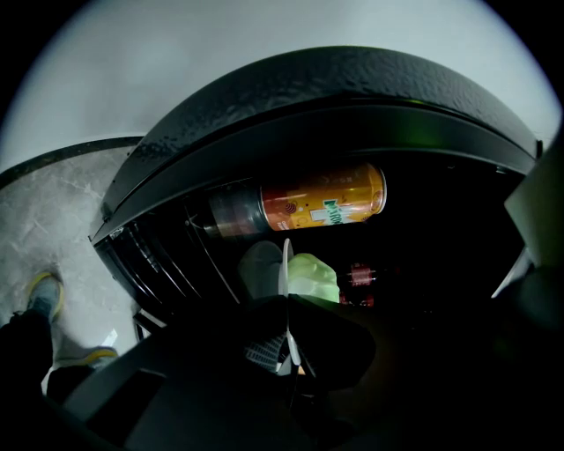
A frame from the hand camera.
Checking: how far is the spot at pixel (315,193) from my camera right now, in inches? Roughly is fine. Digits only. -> 5
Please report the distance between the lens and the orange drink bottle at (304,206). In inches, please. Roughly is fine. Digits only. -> 5
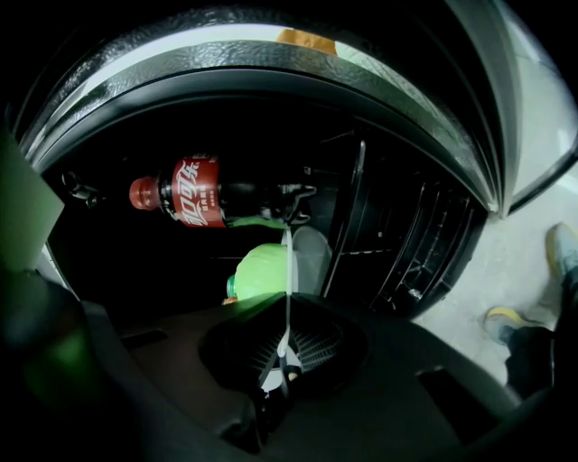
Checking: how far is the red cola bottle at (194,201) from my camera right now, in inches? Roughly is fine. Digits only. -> 3
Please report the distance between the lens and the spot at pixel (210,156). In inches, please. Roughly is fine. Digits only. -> 4
